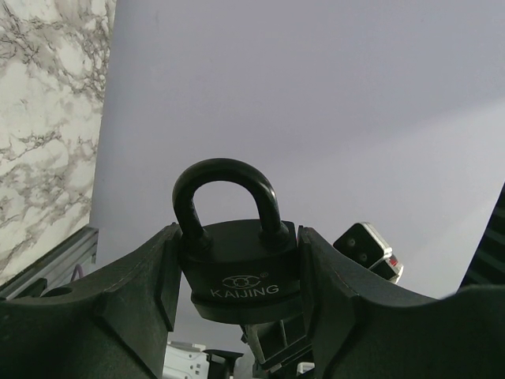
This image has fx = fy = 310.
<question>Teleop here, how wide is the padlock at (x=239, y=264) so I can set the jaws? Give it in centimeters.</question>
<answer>approx. 5.0 cm</answer>
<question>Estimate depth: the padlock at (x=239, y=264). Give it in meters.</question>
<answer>approx. 0.124 m</answer>
